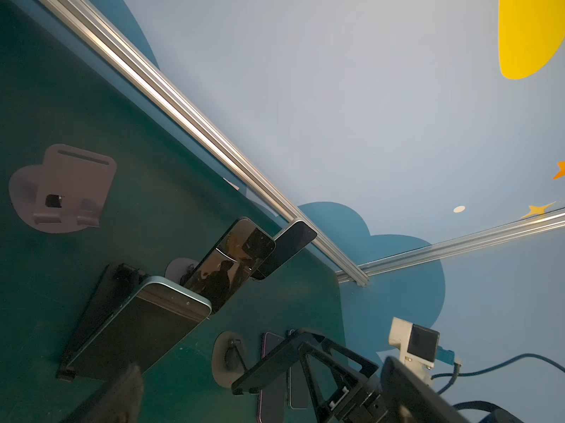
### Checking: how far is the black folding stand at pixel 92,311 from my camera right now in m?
Approx. 0.246 meters

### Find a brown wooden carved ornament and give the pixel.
No brown wooden carved ornament visible

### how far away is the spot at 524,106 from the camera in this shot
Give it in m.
Approx. 0.465 meters

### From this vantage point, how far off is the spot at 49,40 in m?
Approx. 0.331 meters

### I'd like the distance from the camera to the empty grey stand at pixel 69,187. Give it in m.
Approx. 0.222 meters

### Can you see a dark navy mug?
No

